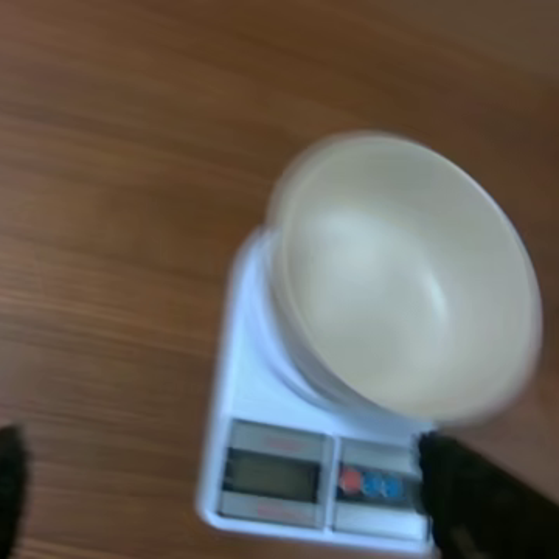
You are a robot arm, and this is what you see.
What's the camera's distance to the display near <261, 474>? Close to 30.0cm.
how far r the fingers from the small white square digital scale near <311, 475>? Looks like 23.4cm.
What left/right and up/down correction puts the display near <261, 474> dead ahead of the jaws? You'd go 1.7cm to the right and 16.3cm down.
